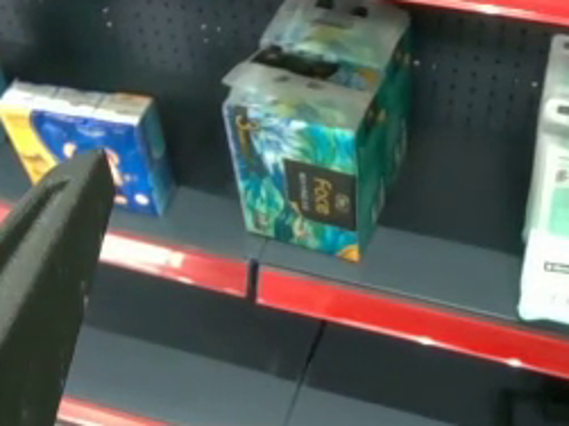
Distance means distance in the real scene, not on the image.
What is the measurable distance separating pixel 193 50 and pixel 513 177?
1.424 ft

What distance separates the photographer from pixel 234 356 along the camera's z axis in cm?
110.3

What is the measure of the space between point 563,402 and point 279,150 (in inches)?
24.46

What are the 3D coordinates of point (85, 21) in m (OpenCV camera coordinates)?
(-0.254, -0.251, 1.001)

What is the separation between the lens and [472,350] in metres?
0.729

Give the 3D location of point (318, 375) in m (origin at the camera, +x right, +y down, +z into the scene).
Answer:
(0.056, 0.234, 1.074)

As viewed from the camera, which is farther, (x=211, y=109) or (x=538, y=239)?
(x=211, y=109)

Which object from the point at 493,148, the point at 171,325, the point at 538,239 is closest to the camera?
the point at 538,239

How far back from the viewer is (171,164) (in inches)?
34.89

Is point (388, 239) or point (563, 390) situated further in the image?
point (563, 390)

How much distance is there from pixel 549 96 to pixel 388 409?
1.654 ft

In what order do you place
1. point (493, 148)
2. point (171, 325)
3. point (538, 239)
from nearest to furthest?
point (538, 239)
point (493, 148)
point (171, 325)

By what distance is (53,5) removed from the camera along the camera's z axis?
100.2cm

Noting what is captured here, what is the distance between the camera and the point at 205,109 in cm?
94.1

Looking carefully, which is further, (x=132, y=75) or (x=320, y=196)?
(x=132, y=75)

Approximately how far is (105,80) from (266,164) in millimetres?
382

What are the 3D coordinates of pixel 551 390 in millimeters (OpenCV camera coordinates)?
(391, 258, 1042)

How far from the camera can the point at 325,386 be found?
1063mm

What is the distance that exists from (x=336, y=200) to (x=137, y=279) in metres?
0.571

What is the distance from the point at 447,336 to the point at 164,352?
0.517 meters

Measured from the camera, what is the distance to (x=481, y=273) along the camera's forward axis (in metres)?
0.758

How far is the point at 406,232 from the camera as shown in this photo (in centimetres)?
79.7

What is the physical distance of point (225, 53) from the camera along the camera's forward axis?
3.135ft
